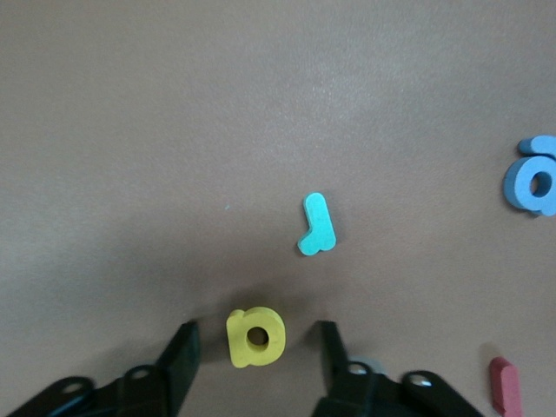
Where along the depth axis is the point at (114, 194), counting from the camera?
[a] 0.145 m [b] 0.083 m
a

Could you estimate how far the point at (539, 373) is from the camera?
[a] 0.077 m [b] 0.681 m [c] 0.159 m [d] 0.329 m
c

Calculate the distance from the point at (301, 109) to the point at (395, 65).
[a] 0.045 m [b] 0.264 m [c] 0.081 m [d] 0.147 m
a

